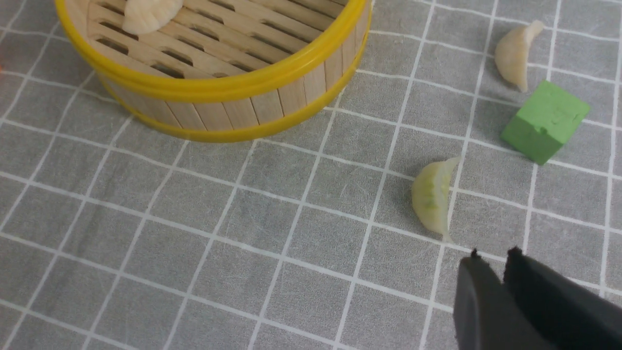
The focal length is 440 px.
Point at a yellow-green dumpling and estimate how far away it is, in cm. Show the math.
Pixel: (432, 196)
Opposite edges: (430, 231), (436, 162)
Apparent size = sqrt((436 - 430)^2 + (231 - 162)^2) = 69 px
Actual size ≈ 4.6 cm
Distance = focal length * actual size / apparent size = 440 * 4.6 / 69 = 29.3 cm
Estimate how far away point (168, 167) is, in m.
0.323
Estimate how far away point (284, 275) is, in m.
0.285
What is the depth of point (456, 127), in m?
0.323
